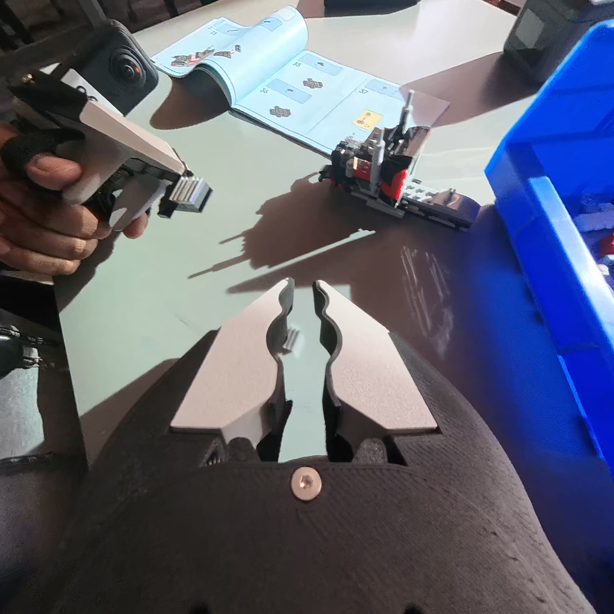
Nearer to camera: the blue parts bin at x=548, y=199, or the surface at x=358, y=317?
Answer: The surface at x=358, y=317
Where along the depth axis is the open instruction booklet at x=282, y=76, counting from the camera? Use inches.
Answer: 11.8 inches
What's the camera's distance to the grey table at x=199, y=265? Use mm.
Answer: 215 millimetres
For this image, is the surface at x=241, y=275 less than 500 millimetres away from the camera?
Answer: Yep
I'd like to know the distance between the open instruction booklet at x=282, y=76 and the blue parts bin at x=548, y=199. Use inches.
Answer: 12.0 inches
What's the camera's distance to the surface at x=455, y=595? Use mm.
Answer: 39 millimetres
